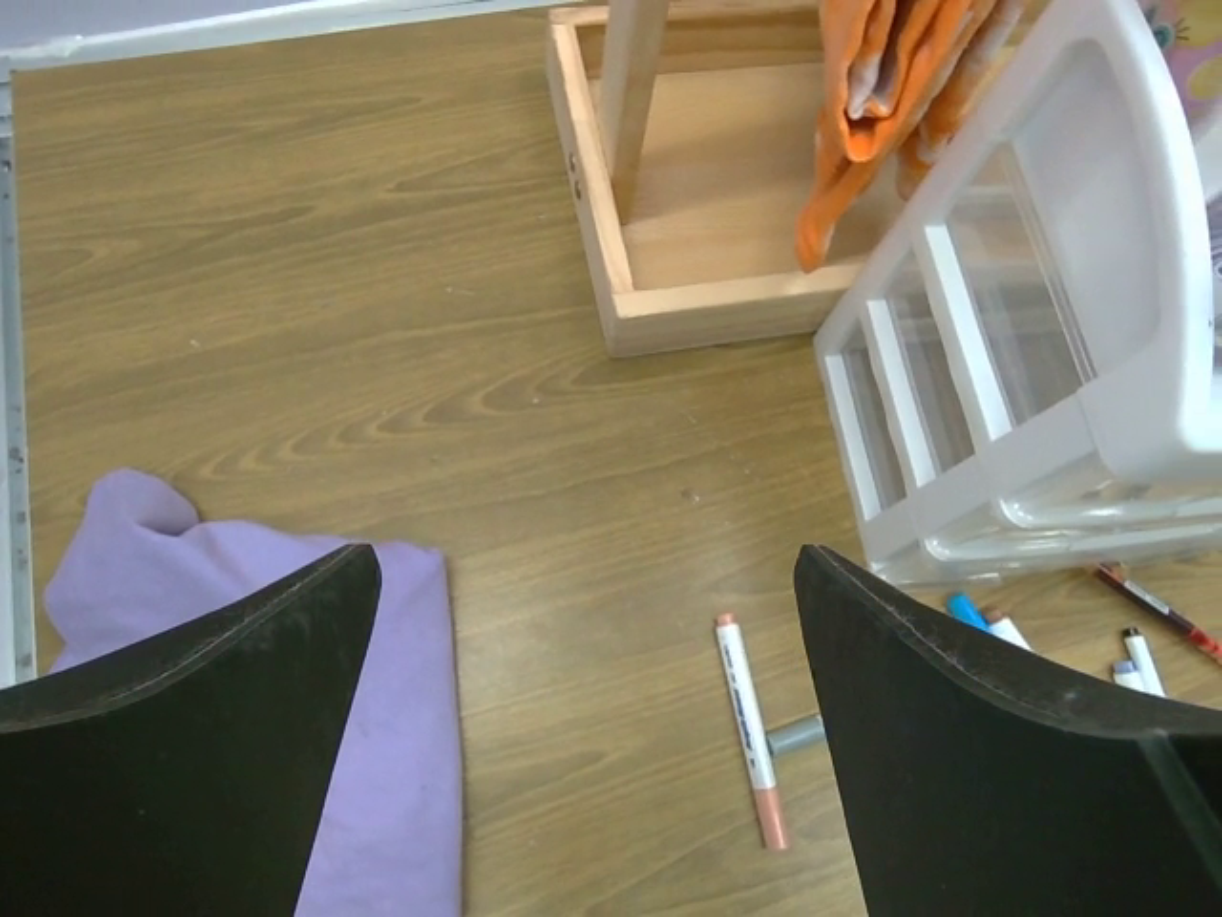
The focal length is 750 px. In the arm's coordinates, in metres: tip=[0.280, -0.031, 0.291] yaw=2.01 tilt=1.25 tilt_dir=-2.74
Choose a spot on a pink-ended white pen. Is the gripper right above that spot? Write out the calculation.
Pink-ended white pen: pixel (749, 717)
Spot straight below the gripper: (557, 689)
Error right in the picture ~ 0.103 m
Error up in the picture ~ -0.015 m
Picture right, in the arm's axes = (cos(yaw), sin(yaw)) = (cos(2.01), sin(2.01)) = (-0.425, 0.905)
Picture up, in the arm's axes = (-sin(yaw), cos(yaw)) = (-0.905, -0.425)
Move = error right * picture right + error up * picture up = 0.103 * (-0.425, 0.905) + (-0.015) * (-0.905, -0.425) = (-0.030, 0.100) m
Target = tip + move = (0.280, -0.031) + (-0.030, 0.100) = (0.250, 0.069) m
Length of the move = sqrt((-0.030)**2 + 0.100**2) = 0.104 m
Lined up (within 0.02 m)? 0.104 >= 0.02, so no
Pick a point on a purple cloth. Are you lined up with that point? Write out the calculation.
Purple cloth: pixel (146, 568)
Spot straight below the gripper: (557, 689)
Error right in the picture ~ -0.200 m
Error up in the picture ~ 0.050 m
Picture right, in the arm's axes = (cos(yaw), sin(yaw)) = (cos(2.01), sin(2.01)) = (-0.425, 0.905)
Picture up, in the arm's axes = (-sin(yaw), cos(yaw)) = (-0.905, -0.425)
Move = error right * picture right + error up * picture up = -0.200 * (-0.425, 0.905) + 0.050 * (-0.905, -0.425) = (0.040, -0.202) m
Target = tip + move = (0.280, -0.031) + (0.040, -0.202) = (0.320, -0.233) m
Length of the move = sqrt(0.040**2 + (-0.202)**2) = 0.206 m
Lined up (within 0.02 m)? 0.206 >= 0.02, so no
